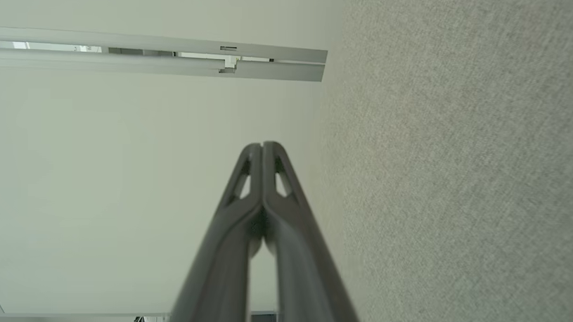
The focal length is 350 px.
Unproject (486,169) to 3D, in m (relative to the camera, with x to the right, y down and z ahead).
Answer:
(0.099, 0.004, 0.183)

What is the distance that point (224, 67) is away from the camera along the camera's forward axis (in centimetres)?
74.2

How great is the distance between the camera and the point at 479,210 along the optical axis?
0.620 ft

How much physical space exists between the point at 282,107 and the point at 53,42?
1.690 ft

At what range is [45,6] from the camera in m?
0.605

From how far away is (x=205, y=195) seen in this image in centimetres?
96.7

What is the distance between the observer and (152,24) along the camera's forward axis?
0.660m

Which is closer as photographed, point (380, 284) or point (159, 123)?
point (380, 284)

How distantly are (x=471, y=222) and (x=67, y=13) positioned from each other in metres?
0.748

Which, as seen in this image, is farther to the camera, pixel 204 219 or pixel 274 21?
pixel 204 219

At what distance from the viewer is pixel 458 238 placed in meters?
0.203

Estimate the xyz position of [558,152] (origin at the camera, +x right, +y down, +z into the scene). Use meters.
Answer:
(0.109, -0.004, 0.149)

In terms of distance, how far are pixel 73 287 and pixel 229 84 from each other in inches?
36.03

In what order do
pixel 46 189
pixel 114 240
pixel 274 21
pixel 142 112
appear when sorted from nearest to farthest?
pixel 274 21 → pixel 142 112 → pixel 46 189 → pixel 114 240

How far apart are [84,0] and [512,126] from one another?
2.377 feet

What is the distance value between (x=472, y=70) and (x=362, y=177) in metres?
0.140

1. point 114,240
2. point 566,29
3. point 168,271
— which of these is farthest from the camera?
point 168,271

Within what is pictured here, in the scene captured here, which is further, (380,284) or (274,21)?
(274,21)

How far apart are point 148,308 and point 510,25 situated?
1.376 metres

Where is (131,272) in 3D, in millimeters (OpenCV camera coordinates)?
(-504, 364, 1127)

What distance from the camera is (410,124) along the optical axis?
243 millimetres

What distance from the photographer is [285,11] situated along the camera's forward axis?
2.251 ft

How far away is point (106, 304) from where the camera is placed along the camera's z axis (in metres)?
1.216
